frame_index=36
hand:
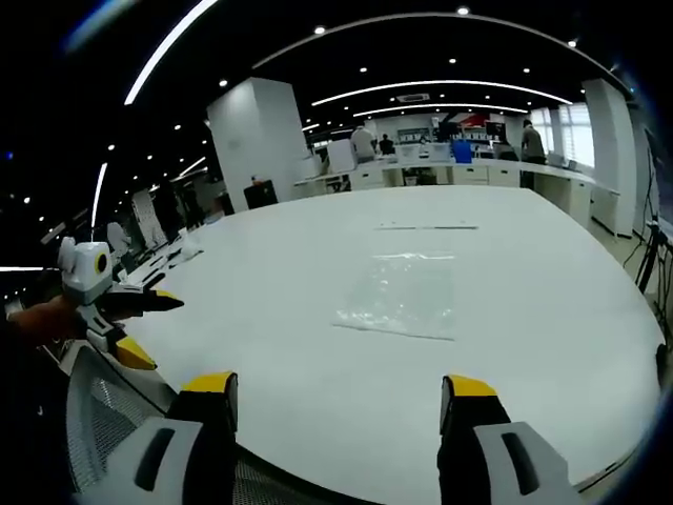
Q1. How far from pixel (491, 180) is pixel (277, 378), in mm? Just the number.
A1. 2432

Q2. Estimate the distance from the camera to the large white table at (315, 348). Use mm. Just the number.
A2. 283

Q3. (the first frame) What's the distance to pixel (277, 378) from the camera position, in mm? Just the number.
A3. 247

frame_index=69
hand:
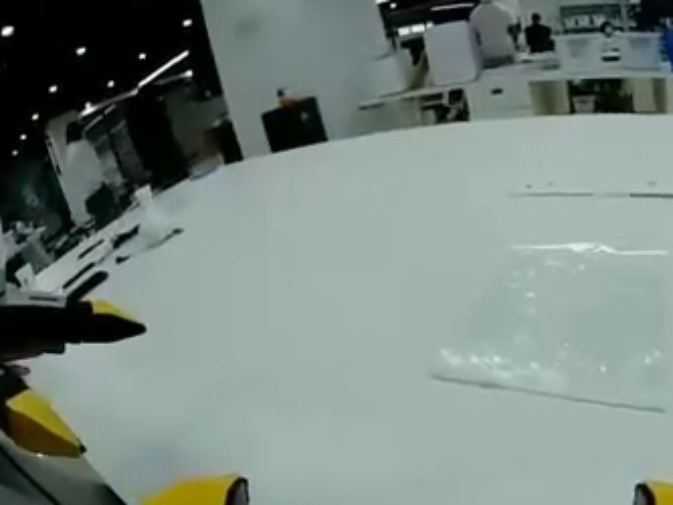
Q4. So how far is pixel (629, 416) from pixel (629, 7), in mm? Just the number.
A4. 5855

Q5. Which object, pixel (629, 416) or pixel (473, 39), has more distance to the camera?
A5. pixel (473, 39)

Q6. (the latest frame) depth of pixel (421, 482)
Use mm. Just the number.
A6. 224

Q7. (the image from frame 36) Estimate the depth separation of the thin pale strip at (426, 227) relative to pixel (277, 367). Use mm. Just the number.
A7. 296

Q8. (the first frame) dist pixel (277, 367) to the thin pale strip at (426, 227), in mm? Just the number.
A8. 498

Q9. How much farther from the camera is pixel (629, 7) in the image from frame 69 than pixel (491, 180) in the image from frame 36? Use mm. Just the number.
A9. 2041

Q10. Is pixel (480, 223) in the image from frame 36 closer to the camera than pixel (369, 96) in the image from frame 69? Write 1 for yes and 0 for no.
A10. 1

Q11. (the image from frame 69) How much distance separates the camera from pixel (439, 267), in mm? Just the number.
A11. 449

